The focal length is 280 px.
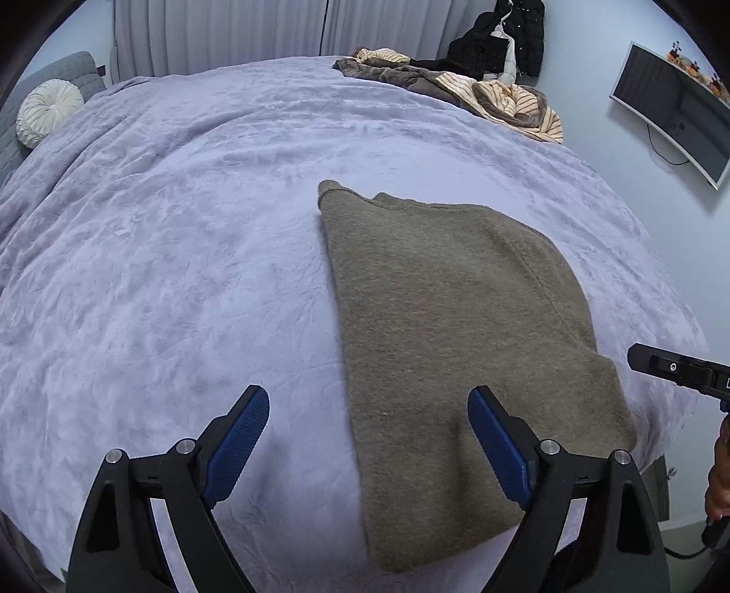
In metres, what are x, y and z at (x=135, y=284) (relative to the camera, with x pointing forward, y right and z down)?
(0.201, -0.223, -0.026)

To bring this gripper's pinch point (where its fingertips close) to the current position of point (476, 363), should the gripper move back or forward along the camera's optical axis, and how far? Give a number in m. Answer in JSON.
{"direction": "forward", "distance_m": 0.023}

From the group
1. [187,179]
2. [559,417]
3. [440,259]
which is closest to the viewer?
[559,417]

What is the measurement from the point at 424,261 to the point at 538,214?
286mm

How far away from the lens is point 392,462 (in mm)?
128

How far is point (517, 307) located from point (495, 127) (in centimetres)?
55.3

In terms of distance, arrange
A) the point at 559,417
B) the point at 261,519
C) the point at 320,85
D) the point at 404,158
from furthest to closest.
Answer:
the point at 320,85
the point at 404,158
the point at 559,417
the point at 261,519

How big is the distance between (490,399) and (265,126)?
50.8 centimetres

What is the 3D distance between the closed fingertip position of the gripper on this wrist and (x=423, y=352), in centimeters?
4.1

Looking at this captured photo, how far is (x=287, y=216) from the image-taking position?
0.898 feet

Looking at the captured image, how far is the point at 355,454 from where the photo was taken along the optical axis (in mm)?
150

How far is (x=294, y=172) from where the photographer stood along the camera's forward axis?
1.074 feet

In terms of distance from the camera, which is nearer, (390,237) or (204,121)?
(390,237)

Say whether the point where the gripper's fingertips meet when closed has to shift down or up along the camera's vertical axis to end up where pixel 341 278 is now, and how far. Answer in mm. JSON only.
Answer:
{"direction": "up", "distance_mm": 57}

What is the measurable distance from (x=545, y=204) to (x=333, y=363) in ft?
1.40

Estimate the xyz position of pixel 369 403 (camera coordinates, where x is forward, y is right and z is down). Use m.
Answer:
(0.142, 0.001, 0.048)

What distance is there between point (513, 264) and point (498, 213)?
0.07 metres

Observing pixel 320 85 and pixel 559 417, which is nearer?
pixel 559 417

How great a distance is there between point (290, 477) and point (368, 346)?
9.0 cm

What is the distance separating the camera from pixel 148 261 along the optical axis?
219 millimetres

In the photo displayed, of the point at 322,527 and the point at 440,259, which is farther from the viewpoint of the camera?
the point at 440,259

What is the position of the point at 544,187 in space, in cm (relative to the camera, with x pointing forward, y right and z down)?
(40.3, 32.4, -22.6)

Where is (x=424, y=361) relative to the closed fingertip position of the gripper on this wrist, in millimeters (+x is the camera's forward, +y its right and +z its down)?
(21, 31, -7)

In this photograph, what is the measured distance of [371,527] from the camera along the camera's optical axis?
0.12 m

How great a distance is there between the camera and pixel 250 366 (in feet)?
0.58

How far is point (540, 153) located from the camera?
476mm

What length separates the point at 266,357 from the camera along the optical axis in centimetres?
18.1
